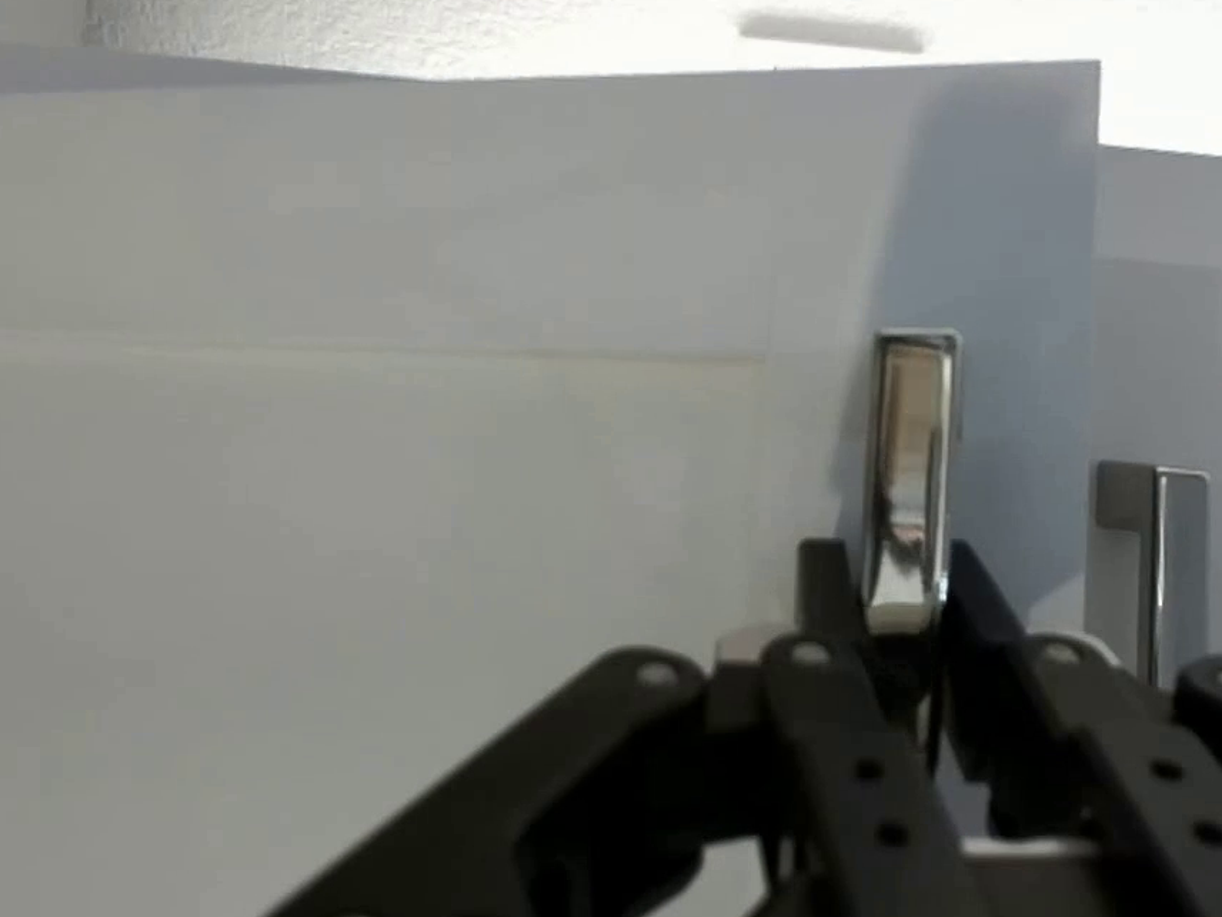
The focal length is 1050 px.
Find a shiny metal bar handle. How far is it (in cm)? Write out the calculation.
Position in the image: (910, 472)
Edges: (906, 633), (918, 330)
Size in the image = sqrt((918 - 906)^2 + (633 - 330)^2) = 303 px
Real size: about 4.3 cm
Depth = focal length * real size / size in the image = 1050 * 4.3 / 303 = 14.9 cm
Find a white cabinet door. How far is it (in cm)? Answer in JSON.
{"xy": [408, 550], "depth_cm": 25.6}
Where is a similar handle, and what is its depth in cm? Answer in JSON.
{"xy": [1174, 564], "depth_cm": 25.4}
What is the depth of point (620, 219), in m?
0.254
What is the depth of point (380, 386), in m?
0.260
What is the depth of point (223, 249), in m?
0.266
